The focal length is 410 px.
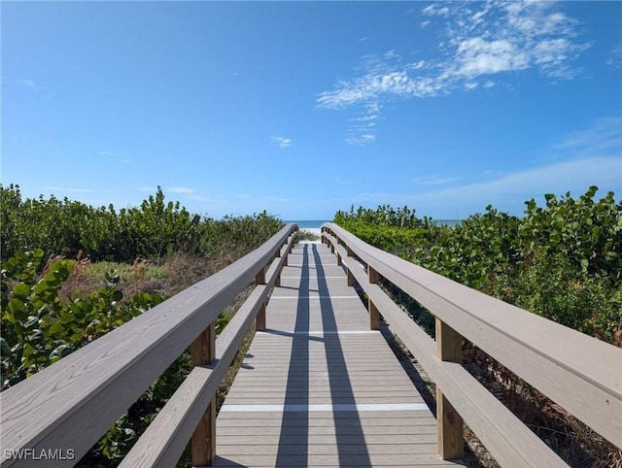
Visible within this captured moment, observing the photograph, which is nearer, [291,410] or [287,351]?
[291,410]

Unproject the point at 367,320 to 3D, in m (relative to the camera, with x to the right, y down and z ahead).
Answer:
(0.70, 1.06, 4.99)

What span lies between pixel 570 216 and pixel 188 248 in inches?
373

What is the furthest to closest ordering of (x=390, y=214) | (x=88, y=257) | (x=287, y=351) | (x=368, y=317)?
(x=390, y=214)
(x=88, y=257)
(x=368, y=317)
(x=287, y=351)

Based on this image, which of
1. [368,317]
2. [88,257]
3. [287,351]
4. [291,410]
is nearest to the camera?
[291,410]

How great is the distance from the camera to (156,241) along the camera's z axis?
38.0 feet

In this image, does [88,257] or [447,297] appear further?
[88,257]

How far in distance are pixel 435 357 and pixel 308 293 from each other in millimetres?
4865

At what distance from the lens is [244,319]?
2.90 m

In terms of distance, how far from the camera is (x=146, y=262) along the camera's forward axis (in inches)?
390

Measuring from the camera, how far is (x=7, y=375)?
2158 mm

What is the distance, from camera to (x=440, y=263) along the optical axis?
16.8 feet

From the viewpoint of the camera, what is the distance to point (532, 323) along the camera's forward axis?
1.25 m

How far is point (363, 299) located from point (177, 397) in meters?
5.36

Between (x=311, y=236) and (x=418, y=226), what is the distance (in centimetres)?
1233

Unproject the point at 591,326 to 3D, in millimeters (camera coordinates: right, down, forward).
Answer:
(2098, 694, 3051)

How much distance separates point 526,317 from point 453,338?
0.66 m

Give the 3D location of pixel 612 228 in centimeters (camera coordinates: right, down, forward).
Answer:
(303, -5, 409)

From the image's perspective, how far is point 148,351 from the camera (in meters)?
1.17

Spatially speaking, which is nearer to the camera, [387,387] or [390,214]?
[387,387]

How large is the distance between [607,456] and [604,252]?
241 centimetres

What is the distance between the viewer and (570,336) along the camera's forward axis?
43.1 inches

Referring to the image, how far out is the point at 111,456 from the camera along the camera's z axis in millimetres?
2088
